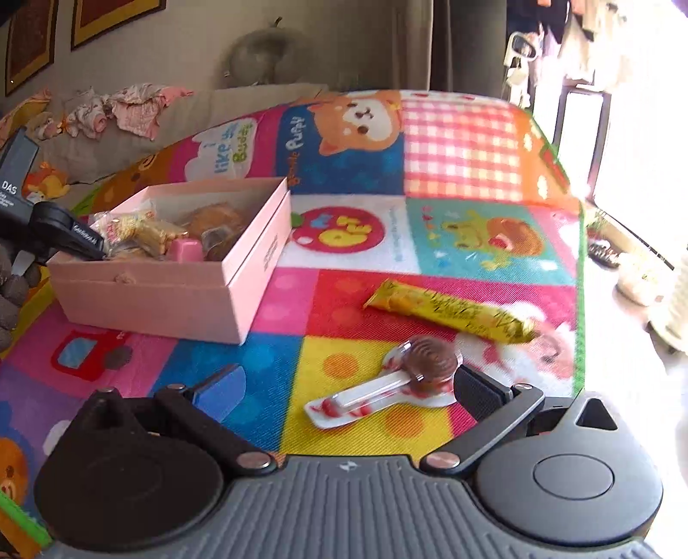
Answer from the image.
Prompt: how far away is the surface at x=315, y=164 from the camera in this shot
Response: 46.2 cm

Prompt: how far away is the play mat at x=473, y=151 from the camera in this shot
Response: 45.0 cm

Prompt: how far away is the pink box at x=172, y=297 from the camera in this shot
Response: 20.3 cm

